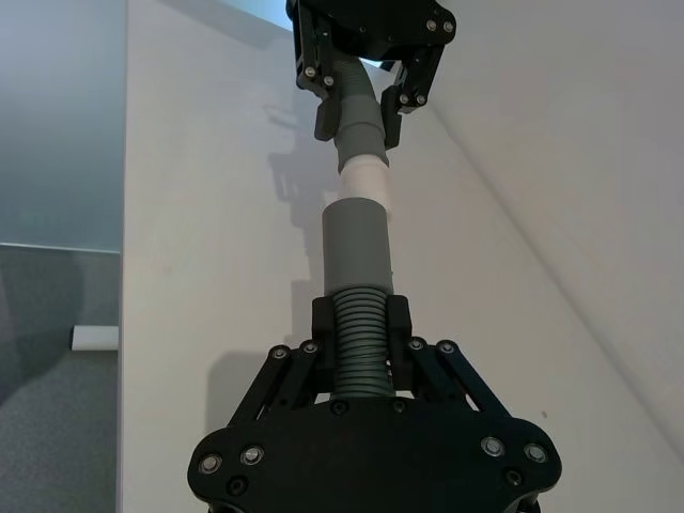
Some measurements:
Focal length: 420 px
Taking 30 centimetres as the threshold, is pixel x=123, y=403 beyond it from the camera?

No

Need to know if pixel x=487, y=228 is further from the camera than pixel x=90, y=223.

No

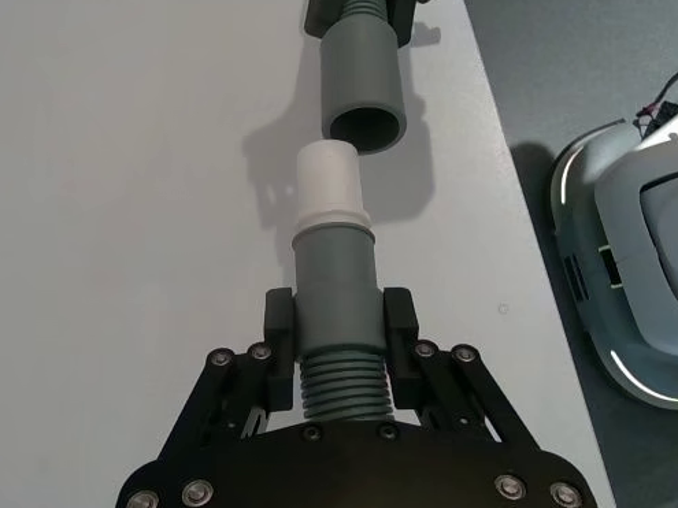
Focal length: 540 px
Taking 200 centimetres as the threshold, is pixel x=601, y=132 beyond it from the camera?

No

Need to know if pixel x=562, y=490 is further from the camera than pixel x=218, y=311.

No

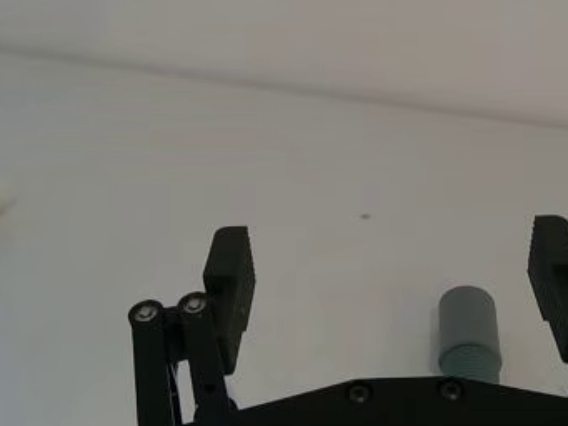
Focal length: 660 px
Taking 10 centimetres as the threshold, is pixel x=397, y=336 beyond it from the camera?

Yes

Need to know if pixel x=452, y=336 is further from the camera than pixel x=318, y=307.

No

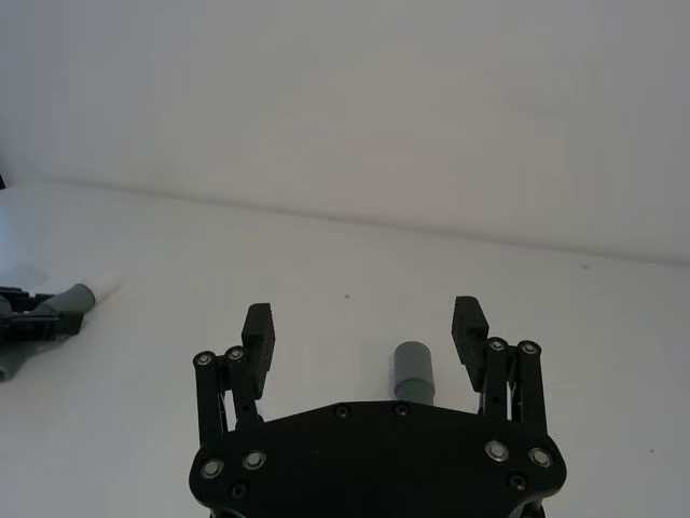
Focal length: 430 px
Taking 90 centimetres as the threshold, is pixel x=428, y=301 beyond it from the camera?

No

Need to know if pixel x=661, y=474 is further from the camera than pixel x=546, y=214.

No

